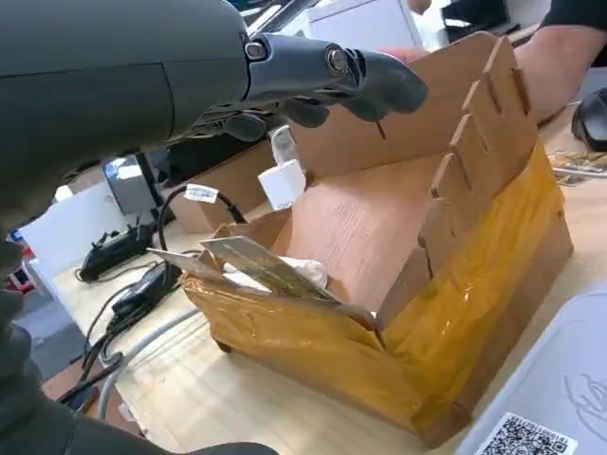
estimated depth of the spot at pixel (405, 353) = 14.6 centimeters
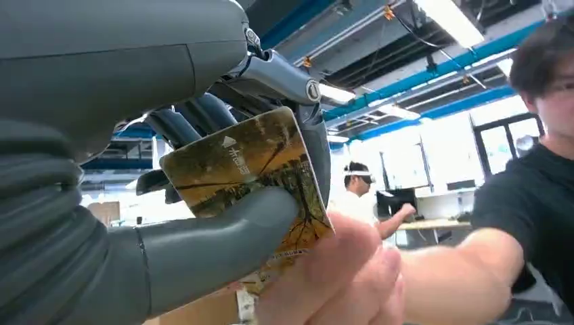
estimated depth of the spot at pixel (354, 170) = 199.3 centimeters
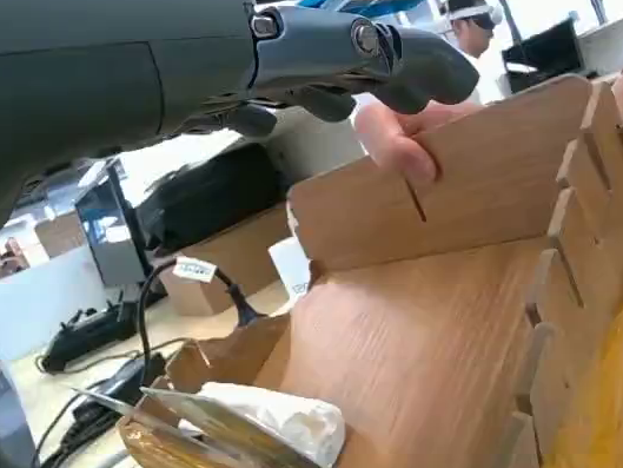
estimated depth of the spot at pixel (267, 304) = 70.5 centimeters
